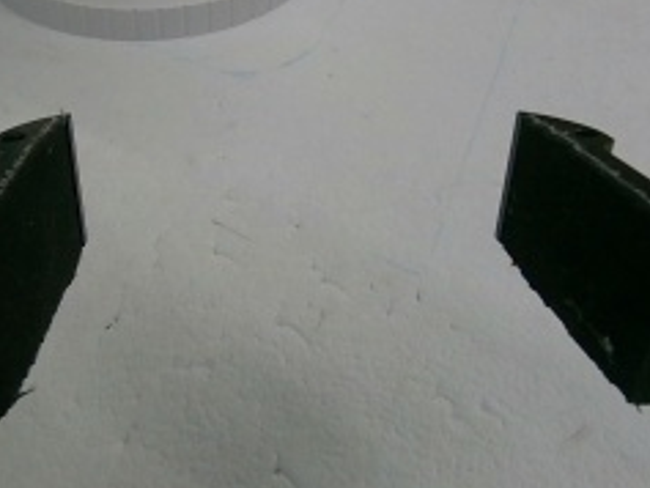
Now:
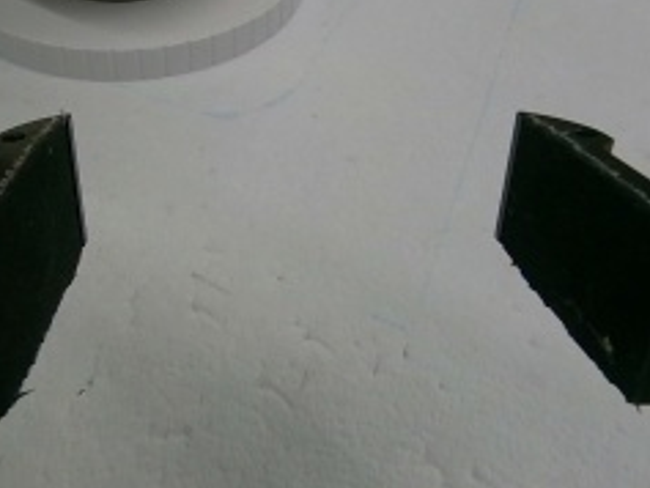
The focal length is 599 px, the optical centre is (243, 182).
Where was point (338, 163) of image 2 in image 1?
[354, 119]
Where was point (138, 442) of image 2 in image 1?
[163, 372]
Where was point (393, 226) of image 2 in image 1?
[407, 179]
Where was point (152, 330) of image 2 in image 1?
[175, 271]
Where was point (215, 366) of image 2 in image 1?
[235, 304]
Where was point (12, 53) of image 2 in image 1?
[35, 12]
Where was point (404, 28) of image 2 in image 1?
out of view
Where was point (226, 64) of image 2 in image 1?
[243, 25]
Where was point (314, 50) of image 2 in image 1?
[329, 13]
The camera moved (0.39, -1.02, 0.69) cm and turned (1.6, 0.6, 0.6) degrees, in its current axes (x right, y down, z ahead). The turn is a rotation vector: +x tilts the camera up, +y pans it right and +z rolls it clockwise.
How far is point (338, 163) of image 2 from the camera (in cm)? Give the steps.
In image 1: (354, 119)
Lens distortion: small
Corrected for the turn = (354, 119) rotated by (-1.6, -0.6, -0.6) degrees = (347, 135)
Disparity in y = 135 - 163 = -28 px
Pixels from centre = 135 - 182 = -47 px
Depth = (focal length * move down - pixels from centre * move ahead) / disparity = (599 * (-1.02) - (-47) * 0.69) / (-28) = (-610.98 - (-32.43)) / (-28) = -578.55 / (-28) = 20.7 cm
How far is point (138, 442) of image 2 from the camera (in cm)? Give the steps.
In image 1: (163, 372)
Lens distortion: small
Corrected for the turn = (163, 372) rotated by (-1.6, -0.6, -0.6) degrees = (158, 392)
Disparity in y = 392 - 442 = -50 px
Pixels from centre = 392 - 182 = 210 px
Depth = (focal length * move down - pixels from centre * move ahead) / disparity = (599 * (-1.02) - 210 * 0.69) / (-50) = (-610.98 - 144.9) / (-50) = -755.88 / (-50) = 15.1 cm
